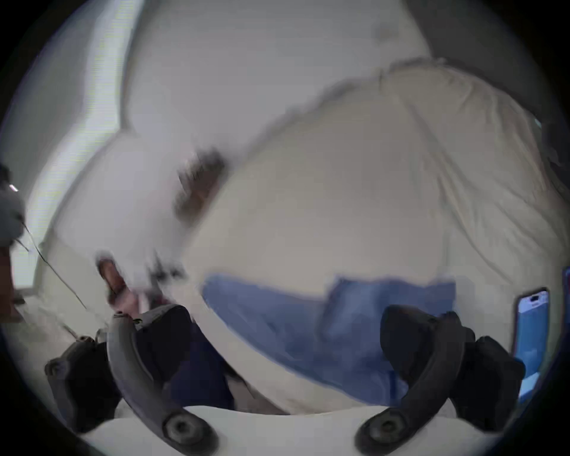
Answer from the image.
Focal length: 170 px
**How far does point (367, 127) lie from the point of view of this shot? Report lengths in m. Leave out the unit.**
0.533

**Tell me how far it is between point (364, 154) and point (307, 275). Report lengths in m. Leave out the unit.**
0.396

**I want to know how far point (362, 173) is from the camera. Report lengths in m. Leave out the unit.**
0.417

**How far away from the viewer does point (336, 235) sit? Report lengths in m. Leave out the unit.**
0.365

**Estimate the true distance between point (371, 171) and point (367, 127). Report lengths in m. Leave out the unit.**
0.295

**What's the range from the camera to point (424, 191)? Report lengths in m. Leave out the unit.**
0.249

